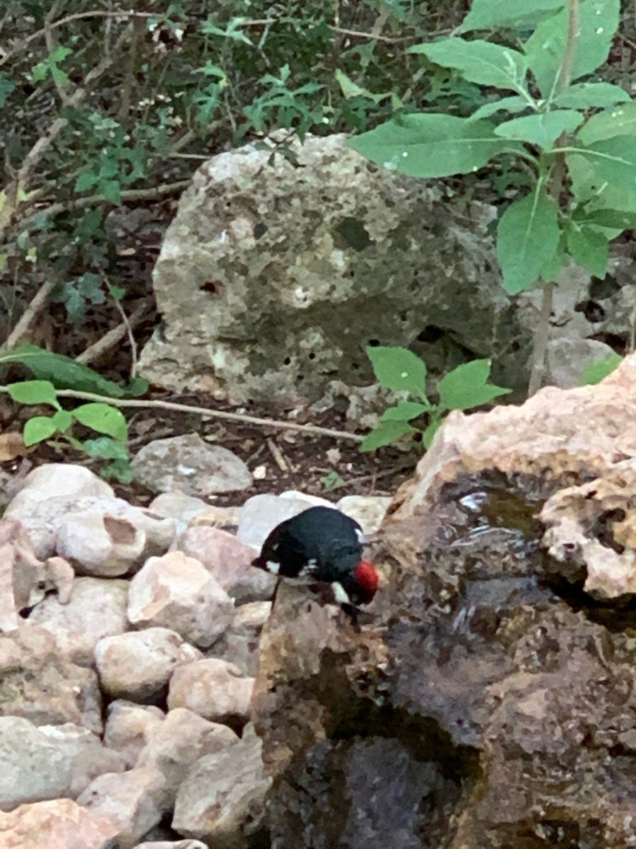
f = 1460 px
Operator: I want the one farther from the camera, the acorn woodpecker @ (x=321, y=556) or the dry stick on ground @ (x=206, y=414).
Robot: The dry stick on ground
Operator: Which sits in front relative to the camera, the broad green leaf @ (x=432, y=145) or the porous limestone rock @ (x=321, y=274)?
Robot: The broad green leaf
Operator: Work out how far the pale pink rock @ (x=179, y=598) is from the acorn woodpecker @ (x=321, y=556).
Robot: 0.47 meters
